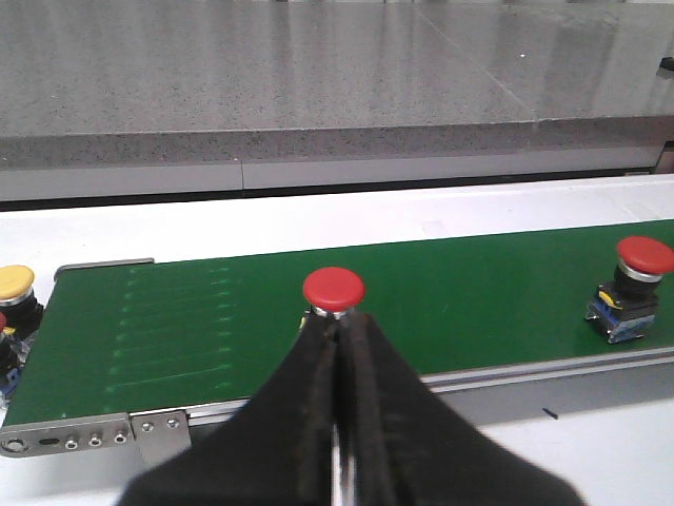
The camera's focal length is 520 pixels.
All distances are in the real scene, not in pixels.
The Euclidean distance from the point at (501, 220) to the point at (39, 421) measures 51.7 centimeters.
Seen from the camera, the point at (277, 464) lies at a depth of 6.1 centimeters.
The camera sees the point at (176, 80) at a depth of 70.6 centimeters.
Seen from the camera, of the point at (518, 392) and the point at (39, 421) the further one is the point at (518, 392).
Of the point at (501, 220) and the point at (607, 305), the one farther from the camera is the point at (501, 220).
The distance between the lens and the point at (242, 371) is 35.7 centimeters.
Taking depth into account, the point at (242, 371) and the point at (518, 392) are 23.5 centimeters apart.
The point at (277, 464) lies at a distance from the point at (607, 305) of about 38.9 centimeters.
